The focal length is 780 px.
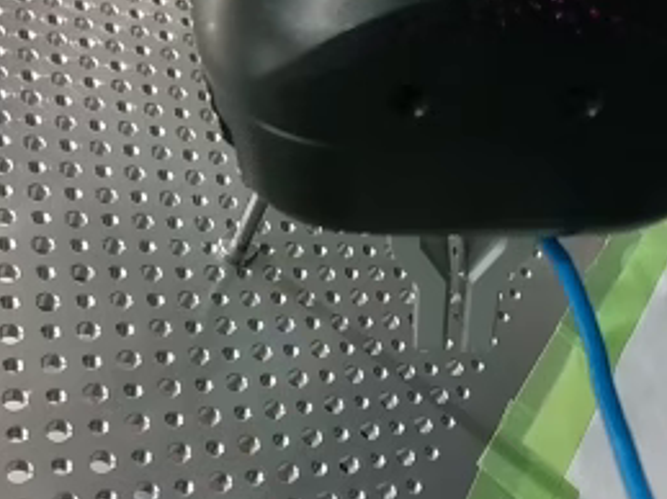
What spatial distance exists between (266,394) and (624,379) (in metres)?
0.214

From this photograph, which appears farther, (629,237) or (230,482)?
(629,237)

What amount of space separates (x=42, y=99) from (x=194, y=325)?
0.447 ft

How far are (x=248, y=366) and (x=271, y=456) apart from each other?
1.66 inches

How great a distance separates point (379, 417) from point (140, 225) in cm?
14.3

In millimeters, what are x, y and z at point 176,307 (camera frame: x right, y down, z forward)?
(-69, 26, 351)

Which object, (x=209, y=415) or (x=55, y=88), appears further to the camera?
(x=55, y=88)

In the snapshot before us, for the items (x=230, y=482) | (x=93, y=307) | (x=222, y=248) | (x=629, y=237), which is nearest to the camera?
(x=230, y=482)

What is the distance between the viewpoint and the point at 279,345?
358 mm

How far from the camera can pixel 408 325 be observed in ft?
1.285

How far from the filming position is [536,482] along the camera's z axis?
0.365 metres

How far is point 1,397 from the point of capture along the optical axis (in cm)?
30.2

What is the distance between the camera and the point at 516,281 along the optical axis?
441 millimetres

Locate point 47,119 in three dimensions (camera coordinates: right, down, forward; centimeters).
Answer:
(-13.3, -6.1, 38.6)

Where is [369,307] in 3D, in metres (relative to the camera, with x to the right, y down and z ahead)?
(0.018, 0.029, 0.390)

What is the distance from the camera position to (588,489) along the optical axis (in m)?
0.374

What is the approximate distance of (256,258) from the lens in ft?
1.254

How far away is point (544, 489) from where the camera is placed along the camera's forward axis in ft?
1.193

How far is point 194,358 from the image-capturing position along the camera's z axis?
1.127 feet

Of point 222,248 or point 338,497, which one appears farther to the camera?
point 222,248

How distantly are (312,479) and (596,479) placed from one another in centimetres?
15.2

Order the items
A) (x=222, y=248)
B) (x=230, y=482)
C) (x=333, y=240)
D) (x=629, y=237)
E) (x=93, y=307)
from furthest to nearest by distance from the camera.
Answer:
(x=629, y=237), (x=333, y=240), (x=222, y=248), (x=93, y=307), (x=230, y=482)

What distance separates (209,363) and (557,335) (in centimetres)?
19.8
